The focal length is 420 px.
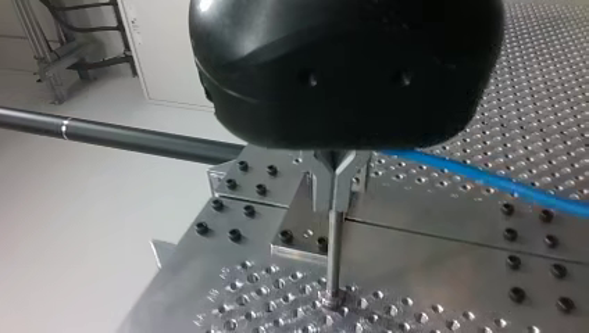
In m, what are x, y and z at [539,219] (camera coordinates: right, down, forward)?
(0.200, 0.037, 0.352)

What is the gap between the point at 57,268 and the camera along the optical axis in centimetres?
123.8

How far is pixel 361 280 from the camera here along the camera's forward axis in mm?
307

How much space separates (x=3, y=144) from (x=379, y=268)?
74.62 inches

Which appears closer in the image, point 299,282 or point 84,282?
point 299,282

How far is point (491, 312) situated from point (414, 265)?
2.31 inches

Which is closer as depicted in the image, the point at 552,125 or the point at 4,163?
the point at 552,125

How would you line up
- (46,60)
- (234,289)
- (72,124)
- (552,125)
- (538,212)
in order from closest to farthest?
(234,289) → (538,212) → (552,125) → (72,124) → (46,60)

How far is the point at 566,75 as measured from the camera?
21.84 inches

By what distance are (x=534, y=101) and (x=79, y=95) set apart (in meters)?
2.02

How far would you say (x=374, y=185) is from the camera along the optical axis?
0.39 m

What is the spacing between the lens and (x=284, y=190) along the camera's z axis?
38.8 centimetres

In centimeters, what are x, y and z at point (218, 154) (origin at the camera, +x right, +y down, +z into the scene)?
(-9.2, -2.4, 49.1)

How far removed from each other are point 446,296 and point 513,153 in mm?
201

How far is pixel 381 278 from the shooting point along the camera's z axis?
30.9 centimetres

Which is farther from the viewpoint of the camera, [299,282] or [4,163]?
[4,163]

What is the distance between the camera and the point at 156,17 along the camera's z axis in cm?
164.2

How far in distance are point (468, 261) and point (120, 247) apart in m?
1.20

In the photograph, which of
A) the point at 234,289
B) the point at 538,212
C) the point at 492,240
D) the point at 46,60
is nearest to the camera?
the point at 234,289

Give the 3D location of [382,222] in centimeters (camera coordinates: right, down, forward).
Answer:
(7.1, 3.9, 35.3)

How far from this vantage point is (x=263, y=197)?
1.254ft

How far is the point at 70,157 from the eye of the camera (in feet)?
5.43

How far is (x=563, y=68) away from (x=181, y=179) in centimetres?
124.9
